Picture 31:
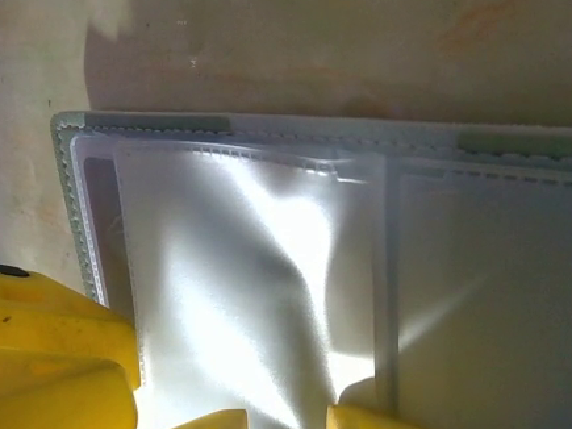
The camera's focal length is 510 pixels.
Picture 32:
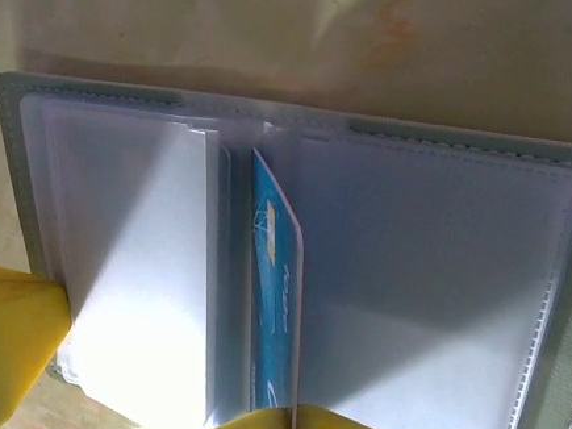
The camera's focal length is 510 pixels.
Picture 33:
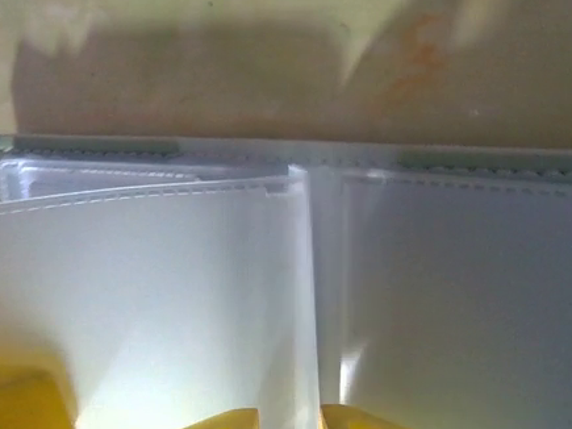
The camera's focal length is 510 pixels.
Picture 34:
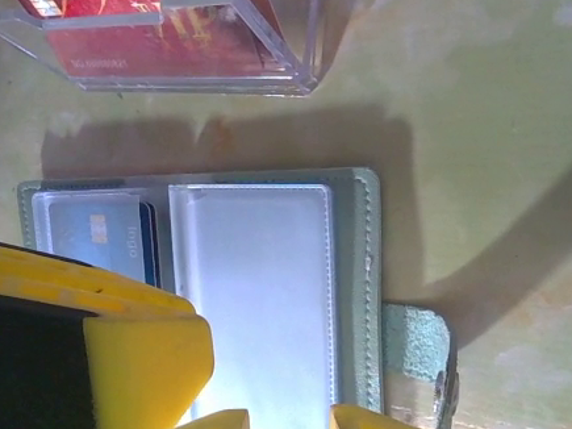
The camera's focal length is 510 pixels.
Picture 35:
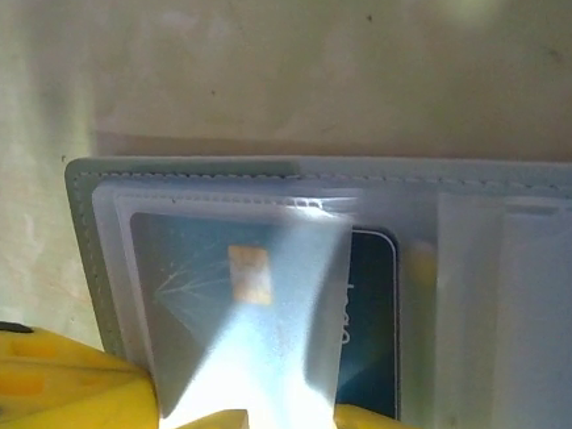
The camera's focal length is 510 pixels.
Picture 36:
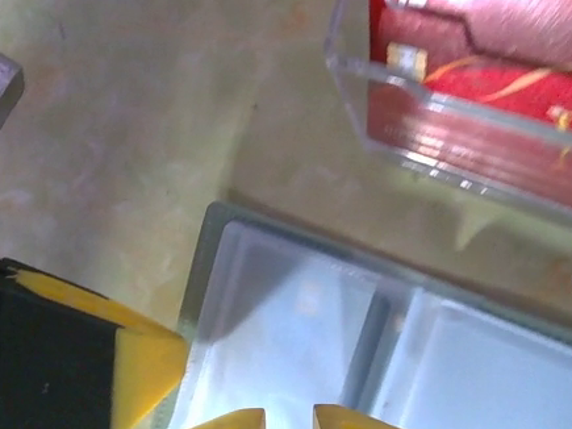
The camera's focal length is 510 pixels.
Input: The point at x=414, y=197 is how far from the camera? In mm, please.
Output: 161 mm
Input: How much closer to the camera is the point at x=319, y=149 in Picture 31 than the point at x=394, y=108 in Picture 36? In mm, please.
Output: 61 mm
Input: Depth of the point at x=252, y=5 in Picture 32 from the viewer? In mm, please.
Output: 113 mm
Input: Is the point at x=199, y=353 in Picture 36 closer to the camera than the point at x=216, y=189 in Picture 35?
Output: No
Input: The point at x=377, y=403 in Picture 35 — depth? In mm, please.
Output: 88 mm
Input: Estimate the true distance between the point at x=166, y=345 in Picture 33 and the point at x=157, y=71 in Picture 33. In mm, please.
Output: 55 mm
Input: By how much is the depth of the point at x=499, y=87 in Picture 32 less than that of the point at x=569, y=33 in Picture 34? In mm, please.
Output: 31 mm
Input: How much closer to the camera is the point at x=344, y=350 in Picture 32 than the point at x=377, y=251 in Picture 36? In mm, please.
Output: 40 mm
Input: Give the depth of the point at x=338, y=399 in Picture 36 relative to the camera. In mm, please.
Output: 160 mm
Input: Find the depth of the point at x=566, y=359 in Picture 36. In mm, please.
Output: 131 mm
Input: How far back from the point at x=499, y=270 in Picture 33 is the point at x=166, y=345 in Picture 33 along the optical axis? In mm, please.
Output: 27 mm
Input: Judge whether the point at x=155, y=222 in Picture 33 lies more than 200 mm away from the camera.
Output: No
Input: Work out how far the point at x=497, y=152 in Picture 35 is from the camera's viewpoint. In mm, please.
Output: 74 mm
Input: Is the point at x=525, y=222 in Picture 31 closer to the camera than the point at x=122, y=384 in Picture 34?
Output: Yes
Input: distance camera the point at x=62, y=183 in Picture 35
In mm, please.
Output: 129 mm
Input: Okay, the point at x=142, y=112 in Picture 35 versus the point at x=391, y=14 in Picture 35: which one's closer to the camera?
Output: The point at x=391, y=14 in Picture 35
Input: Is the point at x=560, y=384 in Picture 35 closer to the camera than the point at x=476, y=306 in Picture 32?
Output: Yes
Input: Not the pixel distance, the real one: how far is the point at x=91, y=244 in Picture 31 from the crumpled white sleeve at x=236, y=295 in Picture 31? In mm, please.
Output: 56 mm
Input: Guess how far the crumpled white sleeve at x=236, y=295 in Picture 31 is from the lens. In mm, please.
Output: 99 mm
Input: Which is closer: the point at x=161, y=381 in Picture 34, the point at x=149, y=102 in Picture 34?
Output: The point at x=161, y=381 in Picture 34
